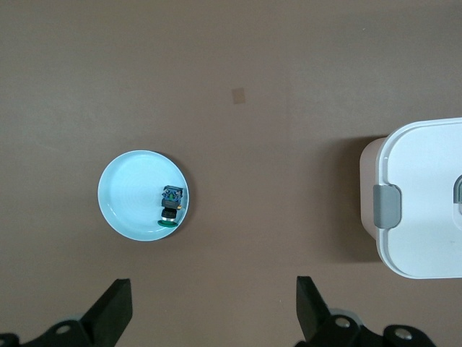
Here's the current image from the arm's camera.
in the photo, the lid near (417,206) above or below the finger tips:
Above.
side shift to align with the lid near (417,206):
Right 27.7 centimetres.
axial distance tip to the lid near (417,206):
23.9 centimetres.
